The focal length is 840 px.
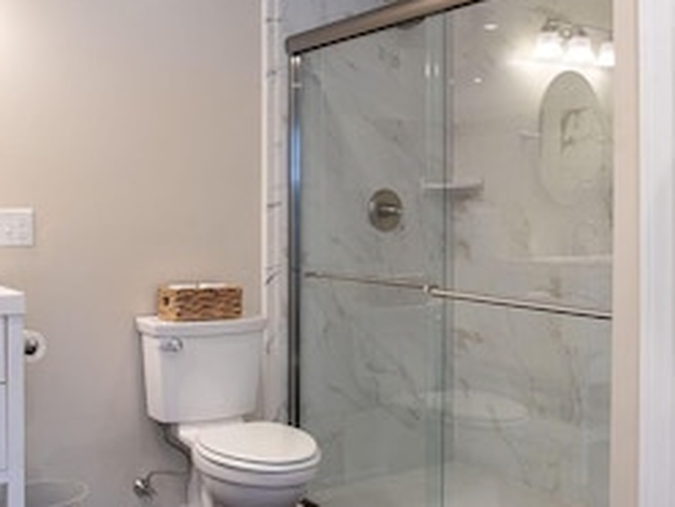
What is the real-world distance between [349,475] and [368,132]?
126 centimetres

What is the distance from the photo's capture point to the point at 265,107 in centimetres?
316

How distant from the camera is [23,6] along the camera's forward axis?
8.58 ft

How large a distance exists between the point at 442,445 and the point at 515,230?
0.78 m

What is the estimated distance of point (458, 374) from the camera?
2912 millimetres

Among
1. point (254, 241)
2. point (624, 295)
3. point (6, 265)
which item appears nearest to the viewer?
point (624, 295)

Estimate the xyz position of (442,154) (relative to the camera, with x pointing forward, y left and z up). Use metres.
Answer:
(2.88, -0.35, 0.34)

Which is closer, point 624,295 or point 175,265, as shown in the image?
point 624,295

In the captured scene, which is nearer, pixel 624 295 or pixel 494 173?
pixel 624 295

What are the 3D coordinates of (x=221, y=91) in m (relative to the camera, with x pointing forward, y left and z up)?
(3.06, 0.43, 0.60)

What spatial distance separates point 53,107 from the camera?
2.69 meters

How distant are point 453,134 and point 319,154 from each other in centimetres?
57

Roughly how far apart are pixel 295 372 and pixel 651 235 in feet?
6.12

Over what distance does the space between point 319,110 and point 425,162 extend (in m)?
0.50

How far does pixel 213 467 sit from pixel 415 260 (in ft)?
3.22

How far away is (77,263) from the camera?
9.05 ft

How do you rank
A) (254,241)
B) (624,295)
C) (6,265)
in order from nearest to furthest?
(624,295)
(6,265)
(254,241)

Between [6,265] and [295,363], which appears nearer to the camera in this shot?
[6,265]

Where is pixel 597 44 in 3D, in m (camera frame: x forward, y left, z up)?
(2.38, -0.72, 0.59)

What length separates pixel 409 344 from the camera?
299 centimetres

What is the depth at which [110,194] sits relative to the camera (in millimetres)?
2823

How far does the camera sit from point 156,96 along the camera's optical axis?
290 centimetres

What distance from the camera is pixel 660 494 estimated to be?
1.66 m
